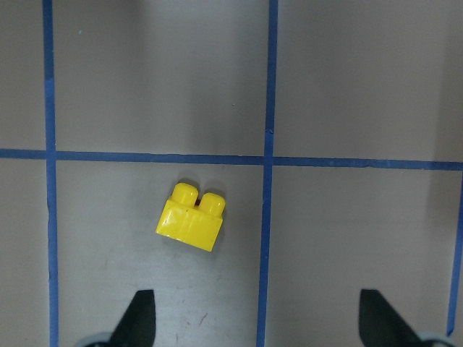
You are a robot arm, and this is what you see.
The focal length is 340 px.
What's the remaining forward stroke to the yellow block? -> around 19.1 centimeters
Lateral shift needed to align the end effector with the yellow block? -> 6.3 centimeters to the left
